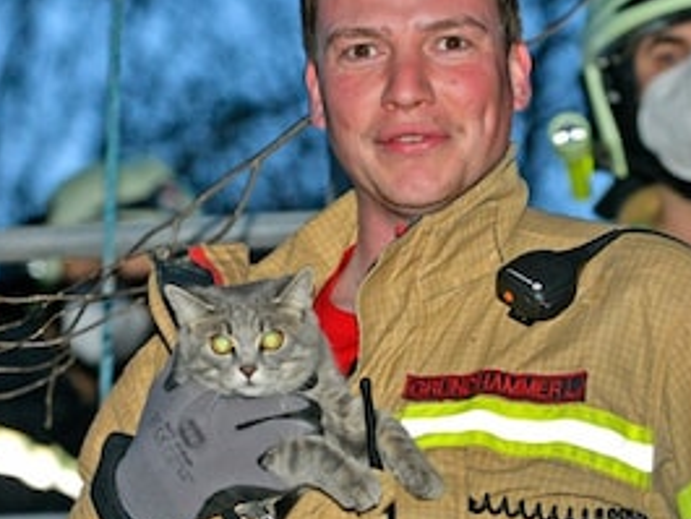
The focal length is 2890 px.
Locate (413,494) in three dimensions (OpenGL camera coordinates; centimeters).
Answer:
(8, -27, -328)

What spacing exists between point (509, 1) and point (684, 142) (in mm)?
2951

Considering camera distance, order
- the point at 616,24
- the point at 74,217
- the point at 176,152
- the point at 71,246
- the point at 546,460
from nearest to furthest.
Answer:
the point at 546,460, the point at 71,246, the point at 616,24, the point at 74,217, the point at 176,152

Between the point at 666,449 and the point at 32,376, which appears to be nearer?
the point at 666,449

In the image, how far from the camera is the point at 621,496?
3.29 meters

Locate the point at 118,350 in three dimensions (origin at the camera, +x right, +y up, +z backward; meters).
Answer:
(-0.61, -0.25, -7.84)

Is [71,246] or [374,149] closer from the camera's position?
[374,149]

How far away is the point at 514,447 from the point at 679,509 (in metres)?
0.20

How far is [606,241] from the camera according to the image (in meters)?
3.46

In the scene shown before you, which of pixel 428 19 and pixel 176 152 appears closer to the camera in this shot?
pixel 428 19

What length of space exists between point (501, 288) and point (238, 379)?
334 mm

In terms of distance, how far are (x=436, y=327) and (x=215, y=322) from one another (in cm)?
27

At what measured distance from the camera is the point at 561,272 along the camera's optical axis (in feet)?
11.0

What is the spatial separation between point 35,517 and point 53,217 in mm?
3058

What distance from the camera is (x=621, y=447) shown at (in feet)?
10.8

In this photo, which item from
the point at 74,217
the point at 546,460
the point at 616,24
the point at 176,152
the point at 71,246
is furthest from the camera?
the point at 176,152

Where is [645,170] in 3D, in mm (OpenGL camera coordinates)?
(697, 206, -6721)

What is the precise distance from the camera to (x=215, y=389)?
11.3 feet

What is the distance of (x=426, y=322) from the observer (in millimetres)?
3439

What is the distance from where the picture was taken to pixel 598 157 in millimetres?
6928

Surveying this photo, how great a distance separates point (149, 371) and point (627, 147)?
323 cm

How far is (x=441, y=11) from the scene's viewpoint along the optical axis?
3570mm

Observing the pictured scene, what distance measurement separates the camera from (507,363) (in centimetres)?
335
